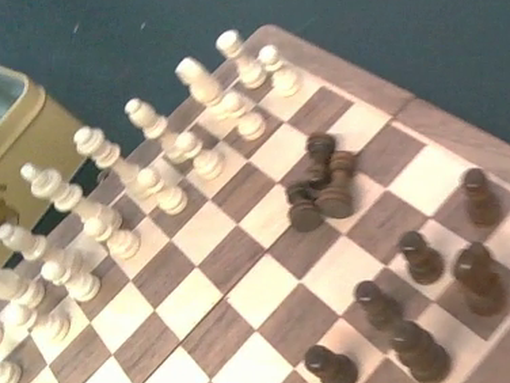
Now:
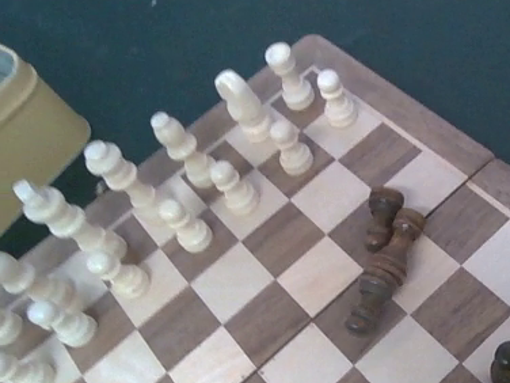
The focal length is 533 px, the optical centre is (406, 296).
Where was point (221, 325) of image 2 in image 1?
[196, 266]
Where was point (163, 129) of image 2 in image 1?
[136, 112]
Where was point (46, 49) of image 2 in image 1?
[60, 79]
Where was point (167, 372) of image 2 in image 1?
[154, 310]
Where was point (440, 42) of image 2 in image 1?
[378, 16]
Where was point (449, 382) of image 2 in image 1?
[376, 282]
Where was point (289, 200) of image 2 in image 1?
[248, 160]
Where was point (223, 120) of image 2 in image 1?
[195, 107]
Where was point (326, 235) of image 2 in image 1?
[277, 183]
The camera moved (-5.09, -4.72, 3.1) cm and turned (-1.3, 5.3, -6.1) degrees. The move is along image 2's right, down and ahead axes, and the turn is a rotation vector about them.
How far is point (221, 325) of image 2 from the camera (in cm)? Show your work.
Same point in image 1: (196, 266)
Lens distortion: small
Corrected for the turn = (196, 266) rotated by (1.3, -5.3, 6.1) degrees = (142, 227)
Parallax in y = 227 - 325 = -98 px
Pixels from centre = 227 - 296 = -69 px
Depth = (focal length * move down - pixels from centre * move ahead) / parallax = (533 * (-4.72) - (-69) * 3.1) / (-98) = (-2515.76 - (-213.9)) / (-98) = -2301.86 / (-98) = 23.5 cm
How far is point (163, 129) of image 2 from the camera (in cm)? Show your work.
Same point in image 1: (136, 112)
Lens distortion: small
Corrected for the turn = (136, 112) rotated by (1.3, -5.3, 6.1) degrees = (92, 56)
Parallax in y = 56 - 129 = -73 px
Pixels from centre = 56 - 296 = -240 px
Depth = (focal length * move down - pixels from centre * move ahead) / parallax = (533 * (-4.72) - (-240) * 3.1) / (-73) = (-2515.76 - (-744)) / (-73) = -1771.76 / (-73) = 24.3 cm
